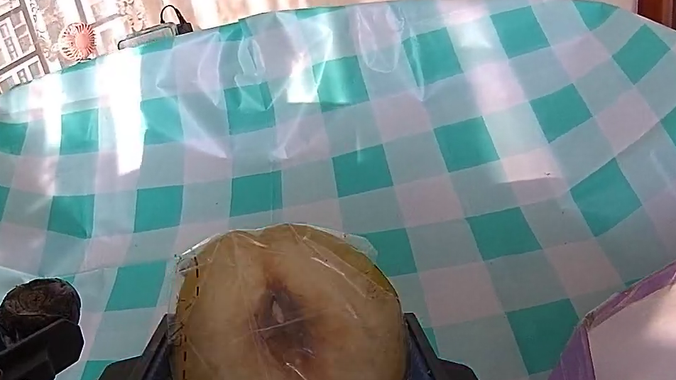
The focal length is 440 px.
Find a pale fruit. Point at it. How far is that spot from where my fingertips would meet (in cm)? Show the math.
Where the fingertips would meet: at (294, 336), depth: about 12.9 cm
Pale fruit: at (289, 335), depth: about 10.5 cm
Ahead = object depth - fingertip depth = 10.5 - 12.9 = -2.4 cm
Right of the fingertips: about -0.1 cm
Down from the fingertips: about -0.7 cm
Distance = sqrt(ahead^2 + right^2 + down^2) = sqrt((-2.4)^2 + (-0.1)^2 + (-0.7)^2) = 2.5 cm
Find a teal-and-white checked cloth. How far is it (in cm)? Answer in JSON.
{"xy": [522, 156], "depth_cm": 39.3}
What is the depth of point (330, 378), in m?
0.100
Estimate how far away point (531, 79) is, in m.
0.409
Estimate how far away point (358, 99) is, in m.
0.476
